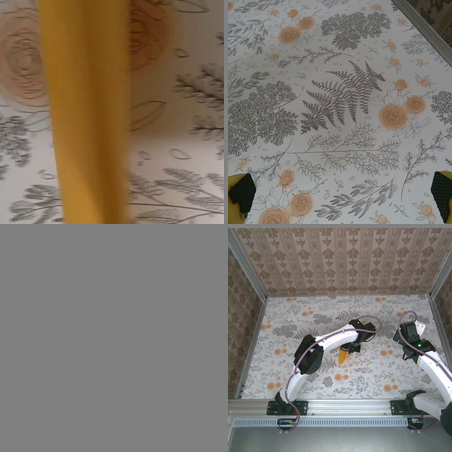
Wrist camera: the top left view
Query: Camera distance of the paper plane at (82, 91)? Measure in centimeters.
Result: 13.5 cm
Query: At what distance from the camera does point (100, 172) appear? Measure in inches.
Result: 5.5 in
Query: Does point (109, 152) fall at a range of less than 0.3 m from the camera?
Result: Yes
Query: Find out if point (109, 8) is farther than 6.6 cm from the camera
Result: Yes
